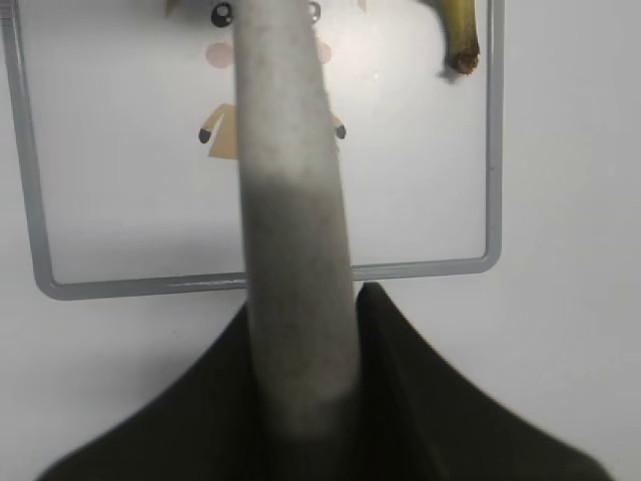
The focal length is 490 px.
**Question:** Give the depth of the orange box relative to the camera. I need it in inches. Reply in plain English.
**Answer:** I can't spot any orange box.

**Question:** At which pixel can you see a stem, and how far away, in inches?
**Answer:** column 460, row 30, 8.8 inches

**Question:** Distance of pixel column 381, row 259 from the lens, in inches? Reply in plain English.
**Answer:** Pixel column 381, row 259 sits 9.7 inches from the camera.

